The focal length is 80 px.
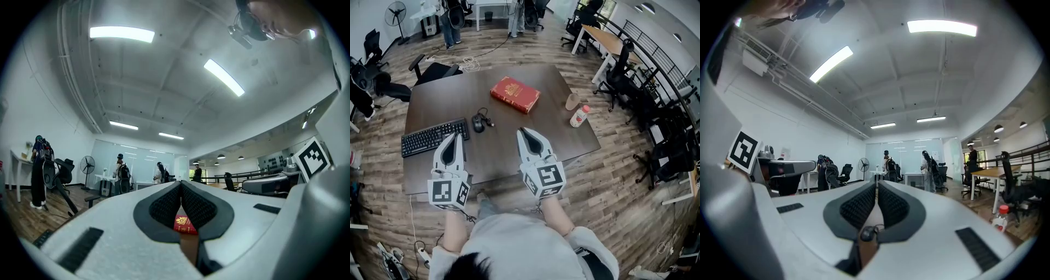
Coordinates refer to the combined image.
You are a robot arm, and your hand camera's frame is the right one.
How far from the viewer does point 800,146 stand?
6.882 ft

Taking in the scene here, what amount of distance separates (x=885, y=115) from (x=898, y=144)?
1.67 m

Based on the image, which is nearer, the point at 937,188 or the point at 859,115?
the point at 937,188

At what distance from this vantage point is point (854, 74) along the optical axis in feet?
7.22

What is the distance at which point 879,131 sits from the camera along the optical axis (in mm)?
5096

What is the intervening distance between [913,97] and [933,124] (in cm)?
188.4

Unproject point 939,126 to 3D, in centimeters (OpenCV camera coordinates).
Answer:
(323.4, -71.0, 365.3)

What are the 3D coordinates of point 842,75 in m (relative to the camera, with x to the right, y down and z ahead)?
(-1.120, -2.115, 2.185)

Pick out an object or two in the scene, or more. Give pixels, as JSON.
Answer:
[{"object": "mouse", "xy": [867, 233]}]

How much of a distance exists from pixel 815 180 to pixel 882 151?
346.6cm

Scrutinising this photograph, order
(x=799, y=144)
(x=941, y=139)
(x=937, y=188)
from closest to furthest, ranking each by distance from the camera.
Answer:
(x=799, y=144) < (x=937, y=188) < (x=941, y=139)

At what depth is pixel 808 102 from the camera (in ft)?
6.38

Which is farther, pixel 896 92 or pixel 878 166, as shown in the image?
pixel 878 166

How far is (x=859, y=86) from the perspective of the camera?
2673 millimetres

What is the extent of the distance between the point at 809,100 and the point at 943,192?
17.191 feet

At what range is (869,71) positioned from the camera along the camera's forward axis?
213.3 cm

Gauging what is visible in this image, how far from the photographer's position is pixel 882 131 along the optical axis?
500.7cm

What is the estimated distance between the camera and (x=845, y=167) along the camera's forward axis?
3.54 m
